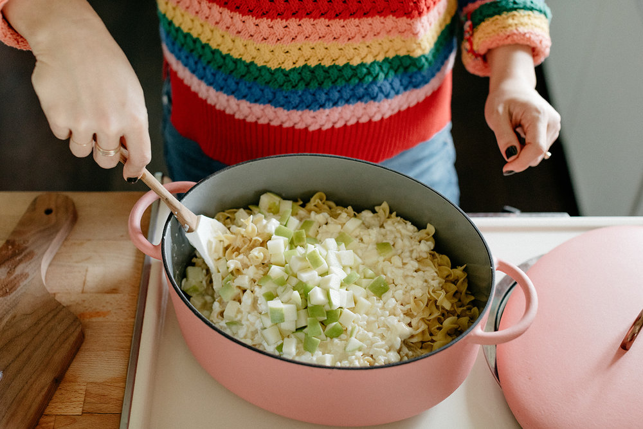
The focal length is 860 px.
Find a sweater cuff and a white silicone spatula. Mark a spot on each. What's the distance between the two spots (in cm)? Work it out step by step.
Sweater cuff: pixel (504, 36), depth ~ 93.0 cm
White silicone spatula: pixel (187, 219), depth ~ 82.0 cm
Difference in the image plane ~ 38.0 cm
Depth difference = 93.0 - 82.0 = 11.0 cm
Total distance = sqrt(difference in the image plane**2 + depth difference**2) = sqrt(38.0**2 + 11.0**2) = 39.6 cm
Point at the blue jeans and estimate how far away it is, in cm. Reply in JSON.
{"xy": [407, 163], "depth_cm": 104.8}
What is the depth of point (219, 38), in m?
0.903
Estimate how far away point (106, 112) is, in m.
0.750
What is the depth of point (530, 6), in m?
0.936
